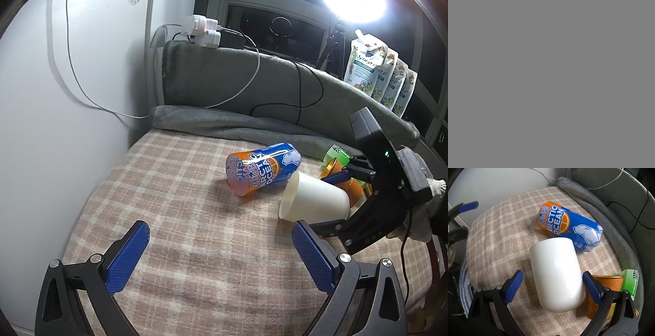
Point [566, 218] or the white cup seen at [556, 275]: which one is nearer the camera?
The white cup seen at [556, 275].
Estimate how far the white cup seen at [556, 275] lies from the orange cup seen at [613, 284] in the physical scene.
3.5 in.
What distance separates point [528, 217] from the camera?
7.8 in.
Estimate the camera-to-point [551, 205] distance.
5.2 in.
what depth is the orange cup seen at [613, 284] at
3.3 in.
